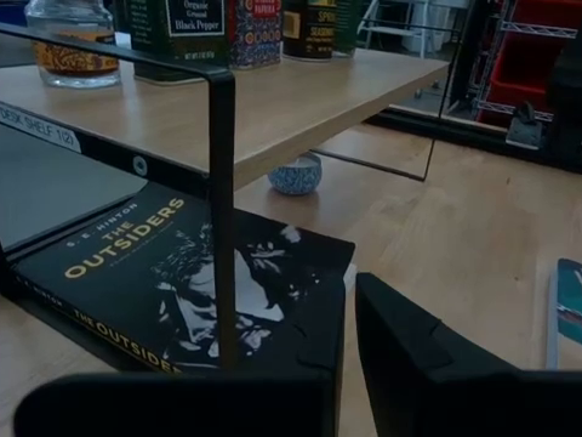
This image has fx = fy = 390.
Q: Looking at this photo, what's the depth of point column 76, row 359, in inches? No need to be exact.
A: 9
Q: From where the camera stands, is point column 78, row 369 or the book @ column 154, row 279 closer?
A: point column 78, row 369
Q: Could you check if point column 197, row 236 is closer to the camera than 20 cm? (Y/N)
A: N
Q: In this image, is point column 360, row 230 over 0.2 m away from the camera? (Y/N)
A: Y
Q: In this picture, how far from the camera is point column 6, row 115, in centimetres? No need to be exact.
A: 19
